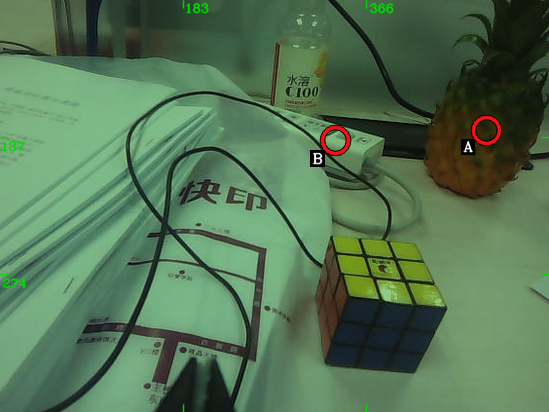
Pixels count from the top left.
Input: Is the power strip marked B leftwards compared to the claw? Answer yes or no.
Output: no
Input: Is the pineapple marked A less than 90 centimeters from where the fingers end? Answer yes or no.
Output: yes
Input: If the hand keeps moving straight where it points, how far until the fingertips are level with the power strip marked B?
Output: Looks like 35.9 centimeters.
